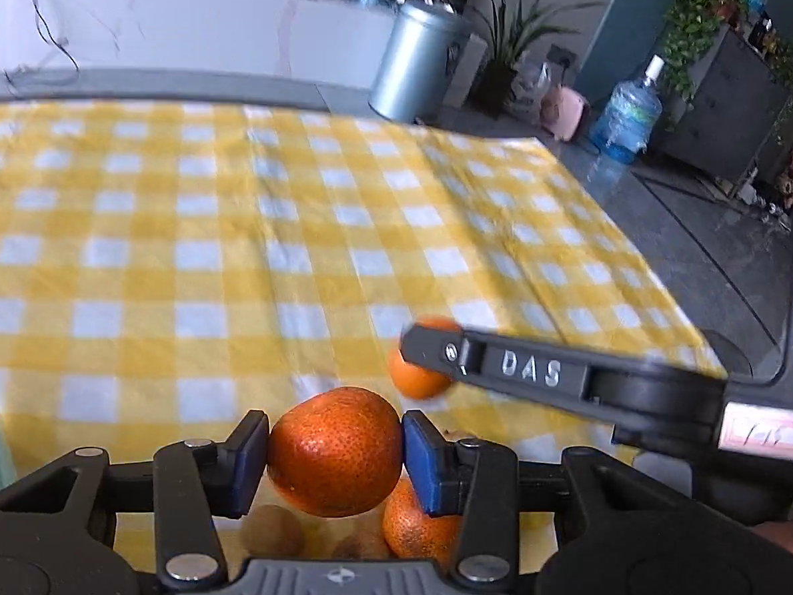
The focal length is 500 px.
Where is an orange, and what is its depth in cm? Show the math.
Location: (335, 453)
Edge pixels: (268, 452), (402, 452)
Apparent size = 402 − 268 = 134 px
True size ≈ 3.6 cm
Distance from the camera = focal length × true size / apparent size = 500 × 3.6 / 134 = 13.4 cm
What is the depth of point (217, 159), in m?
0.41
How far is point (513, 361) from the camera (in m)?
0.14
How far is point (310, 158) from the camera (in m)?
0.45
